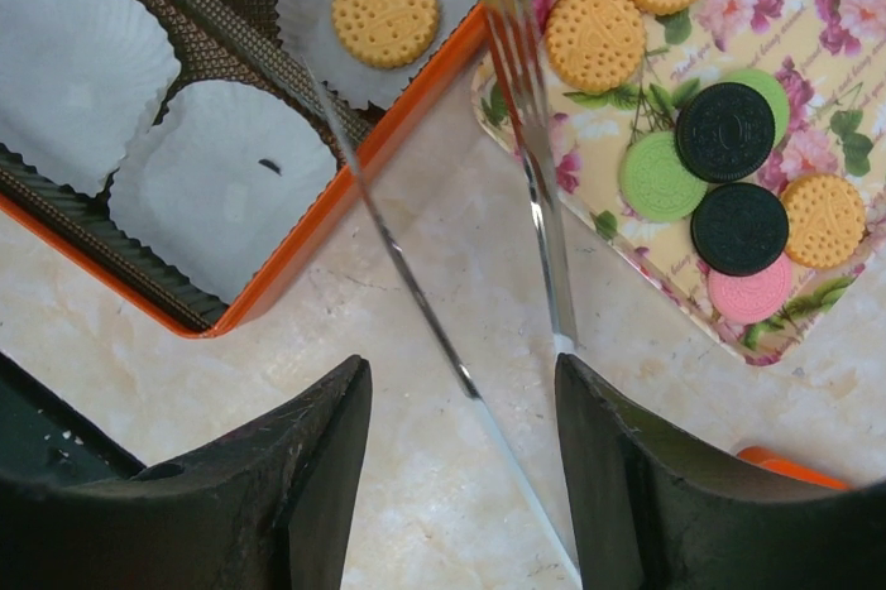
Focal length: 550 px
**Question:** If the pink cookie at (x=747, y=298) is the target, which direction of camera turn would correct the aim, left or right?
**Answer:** right

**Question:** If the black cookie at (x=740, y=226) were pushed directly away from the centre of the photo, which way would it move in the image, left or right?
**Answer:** right

